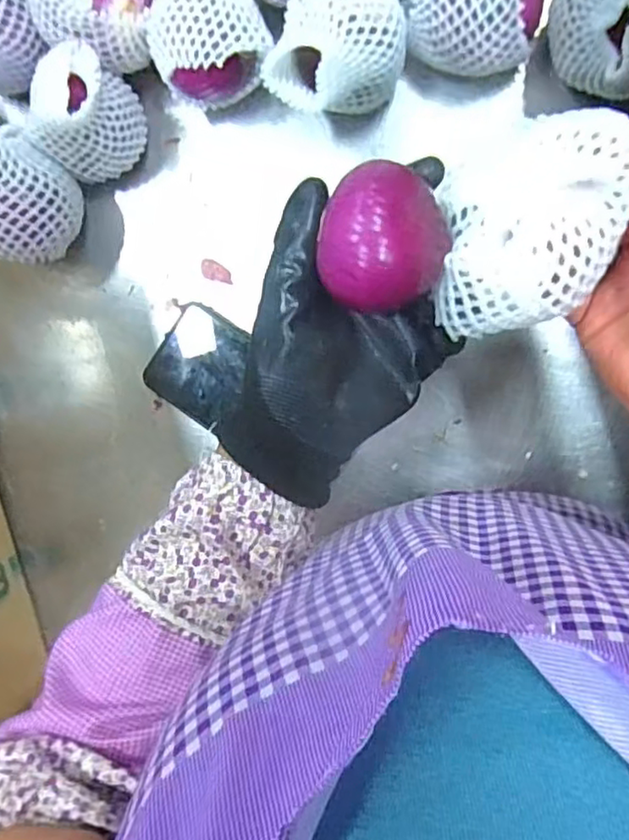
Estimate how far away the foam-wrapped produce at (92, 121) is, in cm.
45.3
